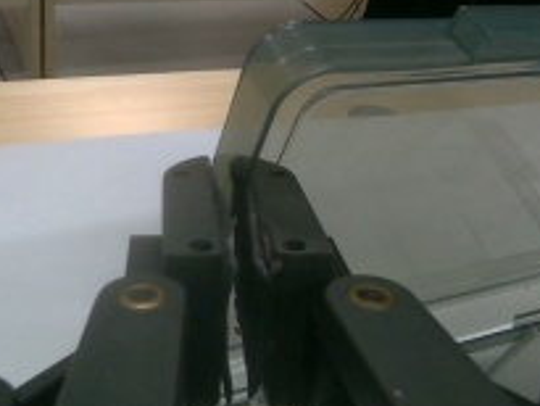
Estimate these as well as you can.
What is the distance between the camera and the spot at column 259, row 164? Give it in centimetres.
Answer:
10.5 cm.
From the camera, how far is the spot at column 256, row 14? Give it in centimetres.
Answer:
193.9 cm.
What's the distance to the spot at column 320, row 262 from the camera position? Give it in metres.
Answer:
0.080 m.
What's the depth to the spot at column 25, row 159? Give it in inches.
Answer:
11.6 in.
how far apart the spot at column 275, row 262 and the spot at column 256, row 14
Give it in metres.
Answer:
1.970 m.
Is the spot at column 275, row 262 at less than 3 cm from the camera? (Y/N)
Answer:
N.
